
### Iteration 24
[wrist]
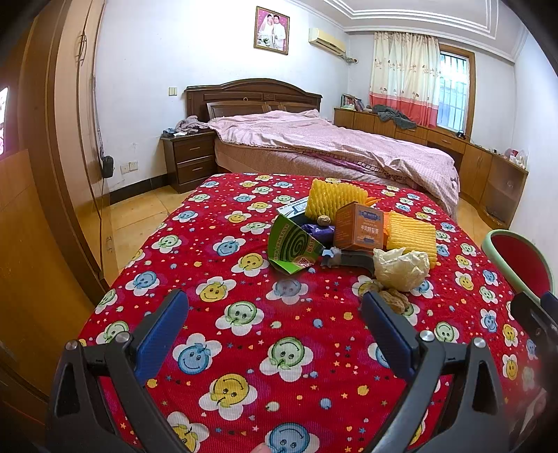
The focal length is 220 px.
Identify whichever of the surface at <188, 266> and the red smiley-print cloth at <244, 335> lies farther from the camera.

The surface at <188, 266>.


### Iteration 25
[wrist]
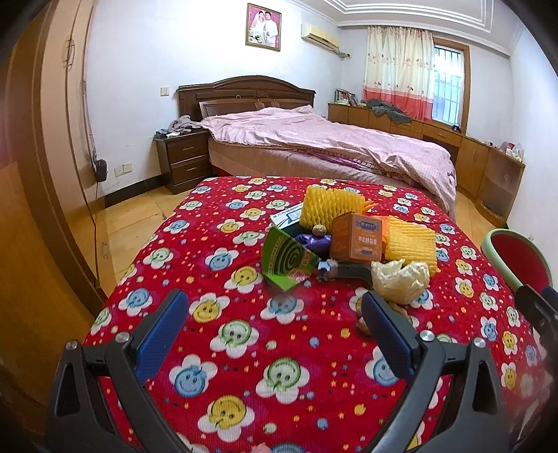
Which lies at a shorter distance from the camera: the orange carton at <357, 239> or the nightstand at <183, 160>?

The orange carton.

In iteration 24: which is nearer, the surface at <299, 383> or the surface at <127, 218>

The surface at <299, 383>.

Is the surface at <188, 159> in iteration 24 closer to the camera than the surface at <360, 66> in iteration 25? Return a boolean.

True


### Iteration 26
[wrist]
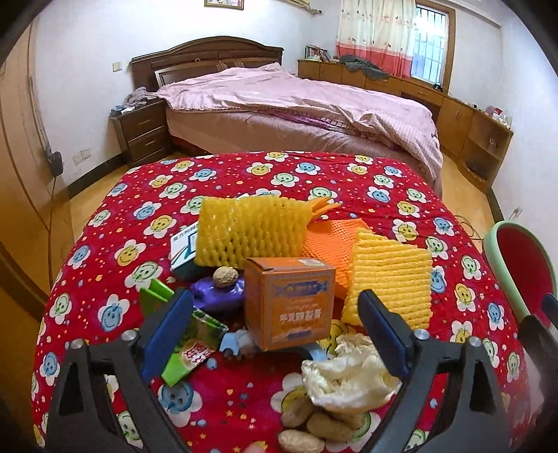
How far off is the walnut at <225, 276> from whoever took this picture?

14.1cm.


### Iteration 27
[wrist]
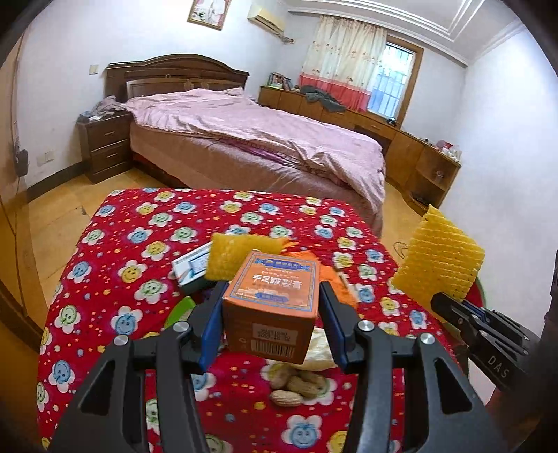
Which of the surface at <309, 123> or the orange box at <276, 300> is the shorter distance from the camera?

The orange box at <276, 300>.

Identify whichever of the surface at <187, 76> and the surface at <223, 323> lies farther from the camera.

The surface at <187, 76>.

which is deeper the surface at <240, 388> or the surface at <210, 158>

The surface at <210, 158>.


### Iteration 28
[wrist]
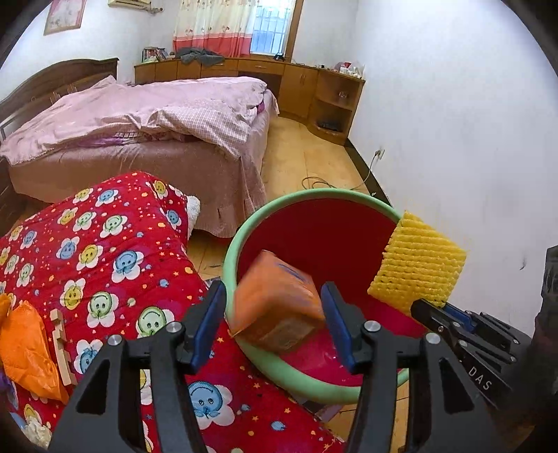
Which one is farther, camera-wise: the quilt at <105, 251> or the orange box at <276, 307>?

The quilt.

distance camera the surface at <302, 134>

221.0cm.

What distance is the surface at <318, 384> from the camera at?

11.6cm.

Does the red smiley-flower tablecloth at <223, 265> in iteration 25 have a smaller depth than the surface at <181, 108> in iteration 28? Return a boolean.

True

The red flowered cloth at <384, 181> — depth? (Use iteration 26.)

30.4cm.

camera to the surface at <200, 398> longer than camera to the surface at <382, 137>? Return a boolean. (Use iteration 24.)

False

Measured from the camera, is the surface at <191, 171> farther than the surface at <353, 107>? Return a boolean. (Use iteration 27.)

False

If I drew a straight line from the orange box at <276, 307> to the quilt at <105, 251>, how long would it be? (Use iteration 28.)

19.9cm.

